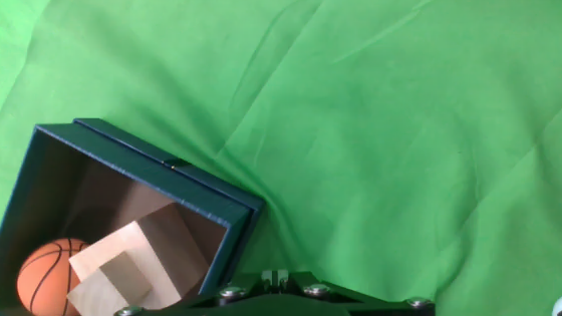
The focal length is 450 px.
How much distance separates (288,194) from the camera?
34.7 centimetres

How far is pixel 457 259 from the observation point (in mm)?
325

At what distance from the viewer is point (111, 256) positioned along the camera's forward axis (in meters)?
0.30

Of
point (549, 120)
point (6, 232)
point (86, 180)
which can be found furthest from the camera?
point (86, 180)

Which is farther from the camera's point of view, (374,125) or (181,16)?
(181,16)

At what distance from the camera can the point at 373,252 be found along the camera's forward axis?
0.34 m

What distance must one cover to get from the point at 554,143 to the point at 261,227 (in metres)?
0.21

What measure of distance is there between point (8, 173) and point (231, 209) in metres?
0.23

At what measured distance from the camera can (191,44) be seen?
0.35 metres

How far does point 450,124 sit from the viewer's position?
0.32 m

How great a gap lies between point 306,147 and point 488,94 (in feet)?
0.43

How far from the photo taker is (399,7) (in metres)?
0.32

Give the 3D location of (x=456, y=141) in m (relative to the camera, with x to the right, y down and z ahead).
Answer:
(0.124, -0.011, 0.322)

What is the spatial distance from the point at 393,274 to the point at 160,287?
0.545 ft

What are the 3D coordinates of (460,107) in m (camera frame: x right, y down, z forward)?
(0.126, -0.035, 0.320)

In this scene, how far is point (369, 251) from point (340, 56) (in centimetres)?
14.6

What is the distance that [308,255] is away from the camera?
34.6cm

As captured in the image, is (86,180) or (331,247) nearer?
(331,247)

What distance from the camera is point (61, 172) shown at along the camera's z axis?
0.35 metres

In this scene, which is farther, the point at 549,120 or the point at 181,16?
the point at 181,16

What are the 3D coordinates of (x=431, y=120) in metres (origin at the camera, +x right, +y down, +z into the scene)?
(0.107, -0.027, 0.324)

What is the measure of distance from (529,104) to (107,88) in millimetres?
317

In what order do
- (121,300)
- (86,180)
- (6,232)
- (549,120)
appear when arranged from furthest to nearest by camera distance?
1. (86,180)
2. (6,232)
3. (549,120)
4. (121,300)
